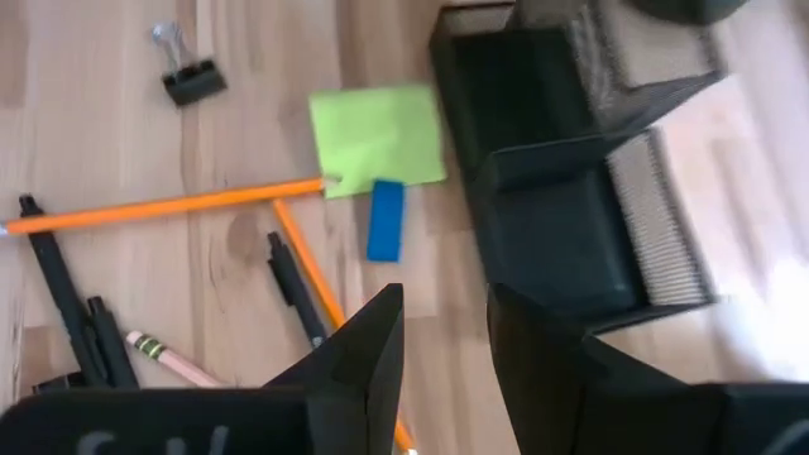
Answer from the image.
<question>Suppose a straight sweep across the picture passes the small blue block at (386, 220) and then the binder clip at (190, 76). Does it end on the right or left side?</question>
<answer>left</answer>
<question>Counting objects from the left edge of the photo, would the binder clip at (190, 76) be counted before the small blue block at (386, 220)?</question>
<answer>yes</answer>
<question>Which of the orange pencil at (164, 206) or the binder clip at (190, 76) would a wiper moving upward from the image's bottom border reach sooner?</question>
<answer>the orange pencil</answer>
